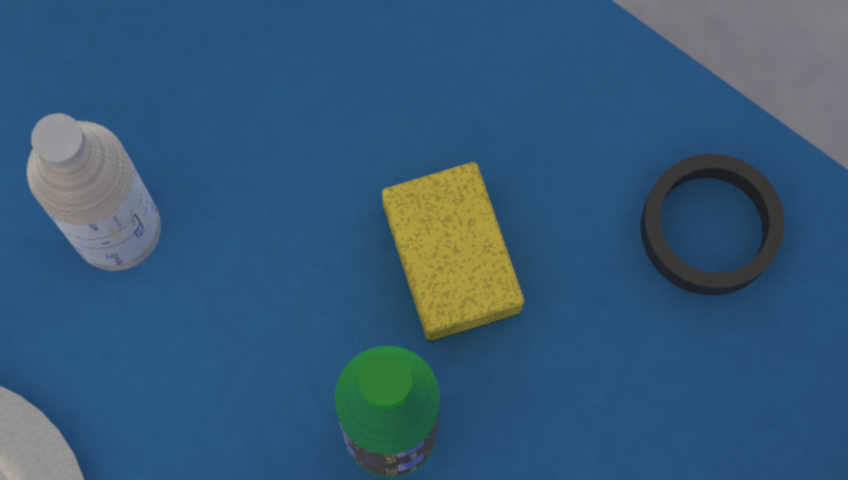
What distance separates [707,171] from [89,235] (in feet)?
1.408

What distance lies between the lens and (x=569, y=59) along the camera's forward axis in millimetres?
1168

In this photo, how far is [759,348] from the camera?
43.79 inches

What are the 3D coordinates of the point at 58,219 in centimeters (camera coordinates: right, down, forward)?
(-23.1, -1.3, 101.2)

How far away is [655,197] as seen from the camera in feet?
3.660

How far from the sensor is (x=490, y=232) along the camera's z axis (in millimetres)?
1096

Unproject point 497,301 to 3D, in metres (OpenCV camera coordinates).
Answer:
(0.050, 0.042, 1.083)

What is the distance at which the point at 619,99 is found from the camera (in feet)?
3.807

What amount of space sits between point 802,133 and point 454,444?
58.8 centimetres

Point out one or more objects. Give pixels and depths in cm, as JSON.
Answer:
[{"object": "sponge", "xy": [452, 252], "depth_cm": 109.2}]

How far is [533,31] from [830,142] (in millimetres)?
437

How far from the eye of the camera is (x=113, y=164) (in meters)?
0.989

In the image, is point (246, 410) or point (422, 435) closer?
point (422, 435)

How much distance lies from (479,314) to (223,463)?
0.661 feet

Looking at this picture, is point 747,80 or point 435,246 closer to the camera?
point 435,246

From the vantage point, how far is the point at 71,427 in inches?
43.12

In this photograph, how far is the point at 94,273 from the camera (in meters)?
1.124
